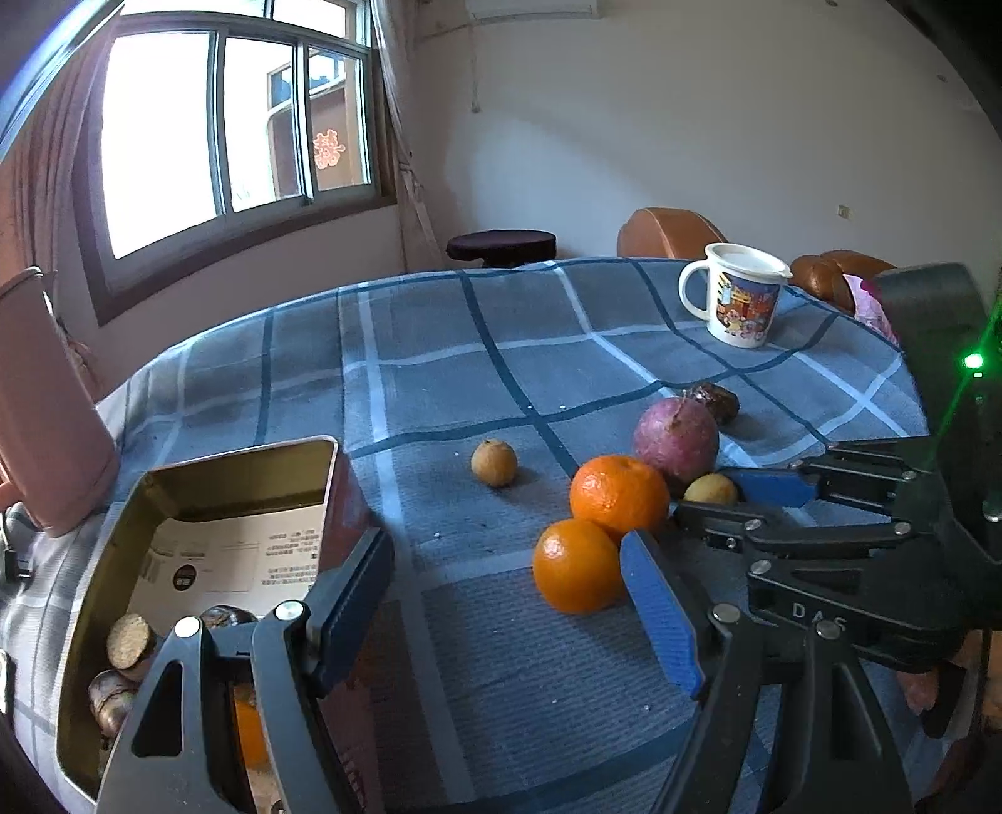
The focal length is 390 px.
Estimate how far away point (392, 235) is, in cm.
204.8
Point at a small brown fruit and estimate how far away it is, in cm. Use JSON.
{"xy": [495, 464], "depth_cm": 20.3}
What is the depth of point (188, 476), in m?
0.17
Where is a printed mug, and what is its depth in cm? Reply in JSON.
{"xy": [746, 278], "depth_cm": 30.2}
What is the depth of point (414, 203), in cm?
201.5
